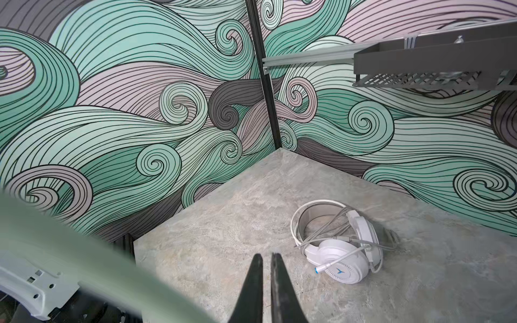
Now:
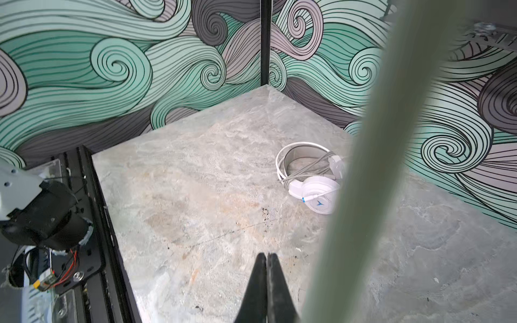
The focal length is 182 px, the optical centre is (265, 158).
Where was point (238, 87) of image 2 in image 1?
[255, 156]
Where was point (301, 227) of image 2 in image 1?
[325, 302]
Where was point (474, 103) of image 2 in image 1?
[490, 132]
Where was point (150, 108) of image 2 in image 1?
[181, 190]
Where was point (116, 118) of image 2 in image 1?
[154, 204]
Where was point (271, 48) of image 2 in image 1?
[278, 118]
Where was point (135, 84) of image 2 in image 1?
[168, 174]
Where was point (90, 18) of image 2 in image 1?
[137, 137]
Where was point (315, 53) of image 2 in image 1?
[315, 115]
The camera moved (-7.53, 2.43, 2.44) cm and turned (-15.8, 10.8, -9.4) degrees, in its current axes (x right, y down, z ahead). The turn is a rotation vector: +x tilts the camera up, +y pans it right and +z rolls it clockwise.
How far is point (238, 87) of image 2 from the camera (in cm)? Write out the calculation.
Match in image 1: (255, 156)
Lens distortion: small
Without the rotation = (255, 156) rotated by (15.8, -10.8, 9.4) degrees = (223, 99)
Disparity in x = 223 - 238 = -15 px
Pixels from centre = 223 - 265 = -42 px
Depth = (focal length * move right - pixels from centre * move ahead) / disparity = (182 * (-7.53) - (-42) * 2.44) / (-15) = (-1370.46 - (-102.48)) / (-15) = -1267.98 / (-15) = 84.5 cm
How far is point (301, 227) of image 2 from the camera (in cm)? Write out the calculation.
Match in image 1: (325, 302)
Lens distortion: small, but non-square pixels can throw off triangulation
Depth by eye: about 42.5 cm
